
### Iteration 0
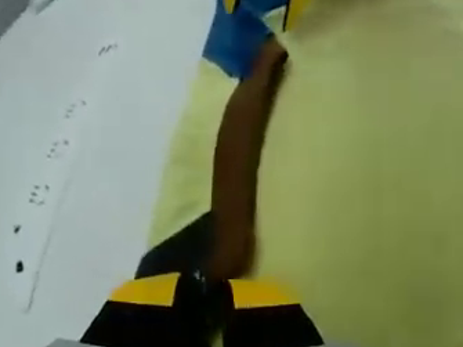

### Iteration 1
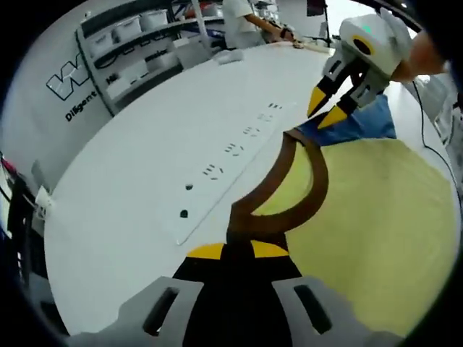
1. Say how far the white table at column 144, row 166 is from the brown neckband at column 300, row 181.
8.6 inches.
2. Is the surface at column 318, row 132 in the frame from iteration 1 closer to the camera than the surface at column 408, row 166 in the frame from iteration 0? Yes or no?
No.
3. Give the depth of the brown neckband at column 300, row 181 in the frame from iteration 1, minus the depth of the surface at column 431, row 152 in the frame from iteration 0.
1.0 inches.
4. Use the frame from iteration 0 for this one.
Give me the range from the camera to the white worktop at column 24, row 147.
9.3 inches.
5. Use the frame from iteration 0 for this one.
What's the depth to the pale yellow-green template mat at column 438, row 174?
4.7 inches.
